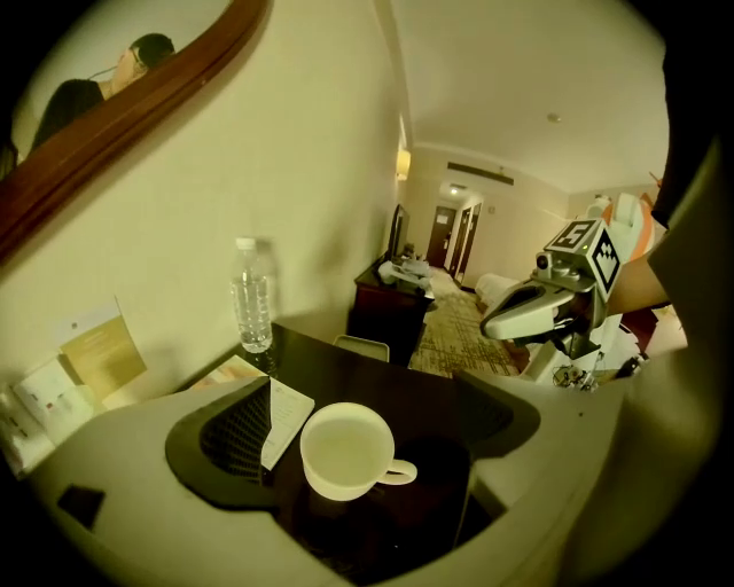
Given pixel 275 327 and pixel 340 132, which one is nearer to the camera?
pixel 275 327

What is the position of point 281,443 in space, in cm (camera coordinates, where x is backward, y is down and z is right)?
(-17.2, 20.2, -10.6)

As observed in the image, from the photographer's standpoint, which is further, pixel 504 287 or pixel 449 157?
pixel 449 157

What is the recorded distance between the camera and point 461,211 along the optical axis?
3.678 metres

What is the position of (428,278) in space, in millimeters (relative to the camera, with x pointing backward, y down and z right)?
(-1075, -80, 427)

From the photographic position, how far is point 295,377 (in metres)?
0.288

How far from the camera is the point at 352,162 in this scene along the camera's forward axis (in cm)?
67.8

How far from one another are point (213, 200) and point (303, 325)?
1.593 feet

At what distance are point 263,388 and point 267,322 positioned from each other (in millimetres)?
291

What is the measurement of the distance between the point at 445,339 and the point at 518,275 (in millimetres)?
2871

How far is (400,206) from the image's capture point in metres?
1.100

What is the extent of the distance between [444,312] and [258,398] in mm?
2700

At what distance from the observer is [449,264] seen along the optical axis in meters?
4.271

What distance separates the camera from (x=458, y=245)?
3.936 metres

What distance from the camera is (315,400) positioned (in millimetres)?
253

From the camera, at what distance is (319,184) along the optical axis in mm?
501

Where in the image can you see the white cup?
[346, 449]

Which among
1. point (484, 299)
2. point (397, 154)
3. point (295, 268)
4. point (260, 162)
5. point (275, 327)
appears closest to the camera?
point (260, 162)
